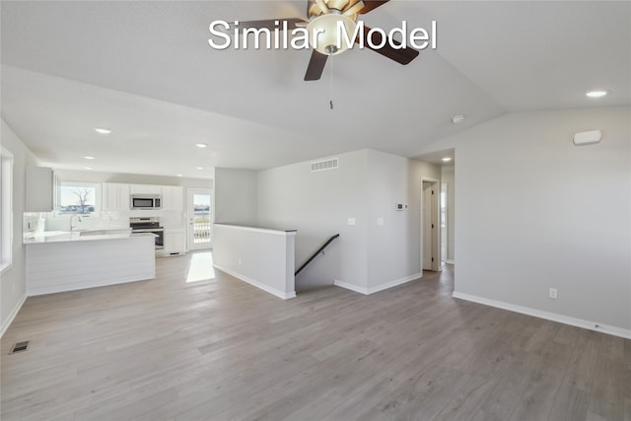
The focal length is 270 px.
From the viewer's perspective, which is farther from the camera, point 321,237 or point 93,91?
point 321,237

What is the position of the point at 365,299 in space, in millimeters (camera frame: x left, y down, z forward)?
(-811, 1445, 4383)

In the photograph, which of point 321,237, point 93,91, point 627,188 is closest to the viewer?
point 93,91

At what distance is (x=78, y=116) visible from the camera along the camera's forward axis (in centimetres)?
305

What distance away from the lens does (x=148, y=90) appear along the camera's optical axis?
2527 millimetres

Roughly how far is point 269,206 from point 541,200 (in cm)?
546

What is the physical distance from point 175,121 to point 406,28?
2.71m

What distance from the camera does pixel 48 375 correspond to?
7.70 feet

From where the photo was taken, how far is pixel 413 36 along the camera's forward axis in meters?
2.26

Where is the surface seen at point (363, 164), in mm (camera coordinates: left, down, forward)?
(-839, -813, 4723)

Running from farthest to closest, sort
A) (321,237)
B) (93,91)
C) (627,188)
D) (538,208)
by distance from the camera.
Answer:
(321,237), (538,208), (627,188), (93,91)

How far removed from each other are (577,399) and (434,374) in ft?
3.40

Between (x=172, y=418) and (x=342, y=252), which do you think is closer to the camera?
(x=172, y=418)

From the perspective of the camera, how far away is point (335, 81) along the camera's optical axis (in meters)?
2.76

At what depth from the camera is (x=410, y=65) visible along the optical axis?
2.60 meters

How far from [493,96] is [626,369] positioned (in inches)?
123

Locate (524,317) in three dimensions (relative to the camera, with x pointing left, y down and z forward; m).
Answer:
(-2.85, 1.47, 3.68)

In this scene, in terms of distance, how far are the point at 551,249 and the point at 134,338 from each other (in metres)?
5.32

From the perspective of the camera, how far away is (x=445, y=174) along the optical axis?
24.5 ft

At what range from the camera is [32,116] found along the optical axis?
119 inches

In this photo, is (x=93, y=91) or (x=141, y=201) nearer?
(x=93, y=91)

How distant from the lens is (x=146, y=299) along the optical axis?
169 inches

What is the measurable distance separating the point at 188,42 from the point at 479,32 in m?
2.28
